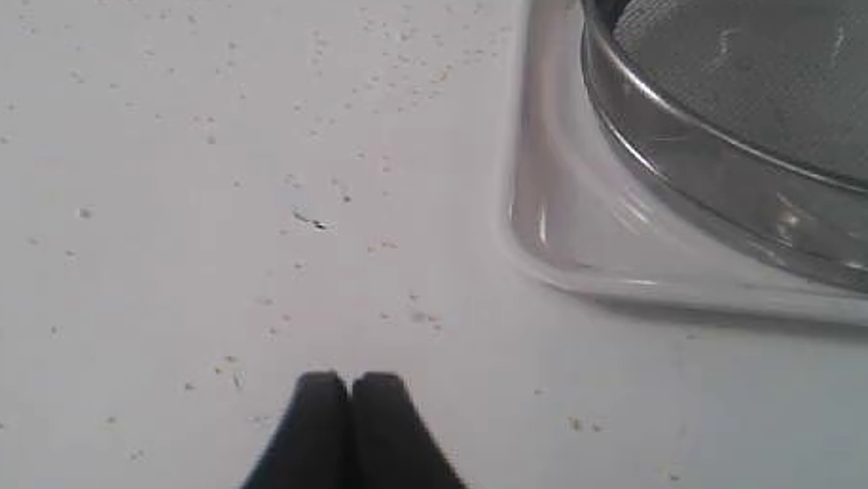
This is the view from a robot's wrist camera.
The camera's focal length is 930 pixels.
Along the line the hand is pointing, how far ahead of the fingertips does the tray at column 565, row 207 lie (mm)? Reply in plain English.
Answer: The tray at column 565, row 207 lies ahead of the gripper tips, along the gripper axis, by 200 mm.
Distance and direction, both horizontal and vertical, from the gripper's aim to the sieve at column 793, row 27 (mm)? Reply in plain English.
Answer: The horizontal and vertical correction to target the sieve at column 793, row 27 is 180 mm right and 2 mm up.
How far ahead along the tool axis is the sieve at column 793, row 27 from the TCP (mm)? Reply in plain English.
Answer: For the fingertips to be even with the sieve at column 793, row 27, the arm must advance 272 mm.
Checking alignment with the tray at column 565, row 207: does the arm go left or right? Reply in plain English.
Answer: In this image, the tray at column 565, row 207 sits on the gripper's right.
